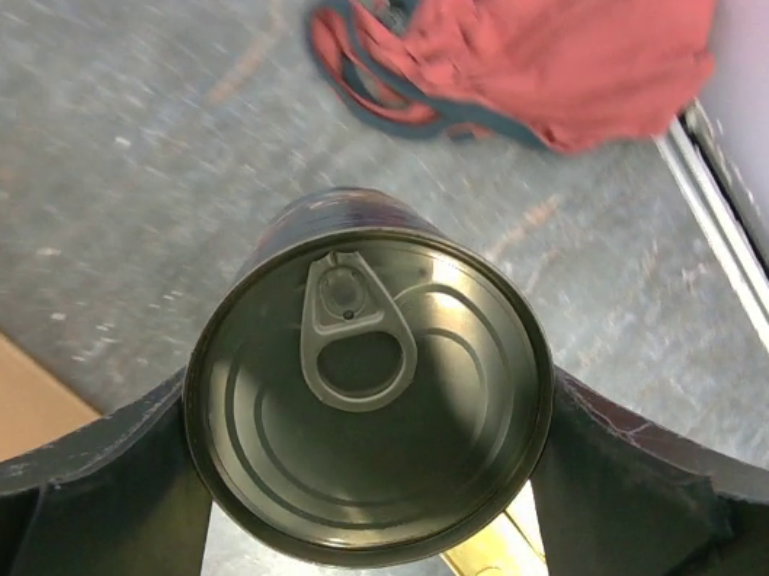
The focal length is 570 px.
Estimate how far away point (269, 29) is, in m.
0.452
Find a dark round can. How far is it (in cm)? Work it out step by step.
Position in the image: (371, 374)
Opposite edges: (270, 544), (466, 250)
Apparent span = √((466 - 270)² + (544 - 250)²) = 353 px
Actual span ≈ 7.4 cm
Distance = focal length · actual span / apparent span = 570 · 7.4 / 353 = 11.9 cm
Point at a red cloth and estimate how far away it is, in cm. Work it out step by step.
Position in the image: (588, 50)
Opposite edges: (371, 56), (711, 56)
Apparent span = 711 - 371 = 340 px
Actual span ≈ 24.4 cm
Distance = focal length · actual span / apparent span = 570 · 24.4 / 340 = 40.9 cm
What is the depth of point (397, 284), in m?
0.117
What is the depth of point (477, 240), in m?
0.444
